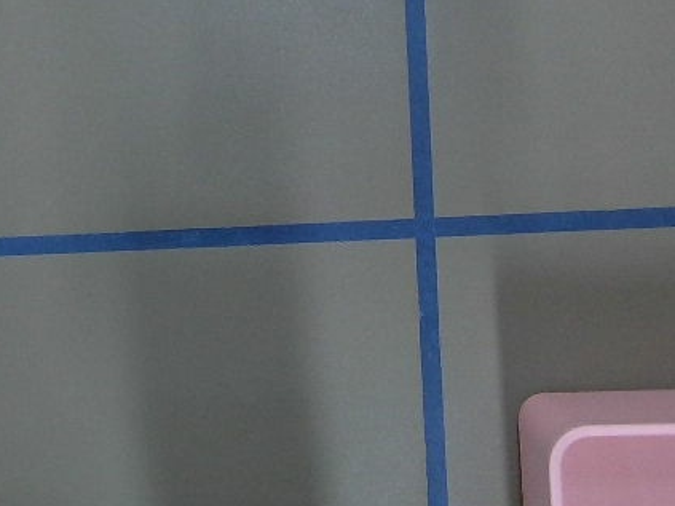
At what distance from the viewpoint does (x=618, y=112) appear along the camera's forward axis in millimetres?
371

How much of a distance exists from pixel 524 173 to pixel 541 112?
3.2 centimetres

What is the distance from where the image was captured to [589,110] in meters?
0.371

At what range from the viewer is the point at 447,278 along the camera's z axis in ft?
1.234

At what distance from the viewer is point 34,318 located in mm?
386

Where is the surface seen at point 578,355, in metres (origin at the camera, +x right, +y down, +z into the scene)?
(0.118, 0.050, 0.373)

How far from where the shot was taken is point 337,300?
1.242 ft

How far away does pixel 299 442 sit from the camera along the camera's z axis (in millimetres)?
381

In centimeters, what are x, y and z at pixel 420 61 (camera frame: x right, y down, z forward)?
(4.2, -9.8, 37.4)

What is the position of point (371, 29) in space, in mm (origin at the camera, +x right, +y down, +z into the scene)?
(17, -115, 375)

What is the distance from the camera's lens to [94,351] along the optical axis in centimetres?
38.5

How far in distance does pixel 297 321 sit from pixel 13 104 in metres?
0.191

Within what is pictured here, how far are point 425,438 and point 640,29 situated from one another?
0.756ft

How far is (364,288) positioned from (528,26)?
0.156 m

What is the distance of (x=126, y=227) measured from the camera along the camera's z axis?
1.254ft

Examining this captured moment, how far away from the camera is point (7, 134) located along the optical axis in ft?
1.260

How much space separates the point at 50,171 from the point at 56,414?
12.8 centimetres

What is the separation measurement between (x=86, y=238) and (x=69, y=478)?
126 mm
